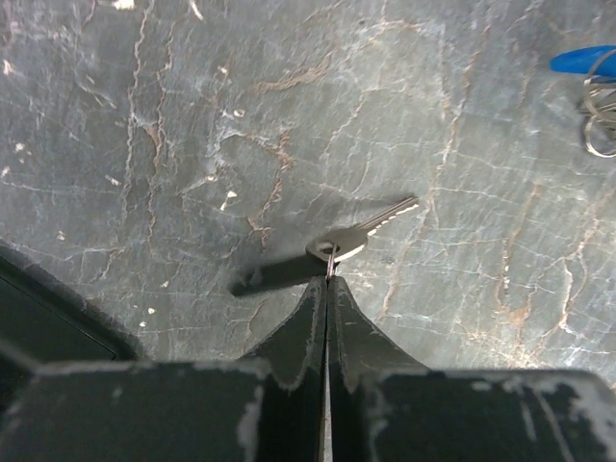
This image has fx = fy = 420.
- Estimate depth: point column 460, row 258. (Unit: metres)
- 0.188 m from the camera.
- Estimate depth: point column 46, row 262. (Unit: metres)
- 0.167 m from the camera.
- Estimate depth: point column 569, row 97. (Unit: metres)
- 0.170 m from the camera.
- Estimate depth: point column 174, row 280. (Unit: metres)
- 0.175 m from the camera.
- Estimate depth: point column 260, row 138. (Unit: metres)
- 0.161 m from the camera.
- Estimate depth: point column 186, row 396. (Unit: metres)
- 0.032 m from the camera.
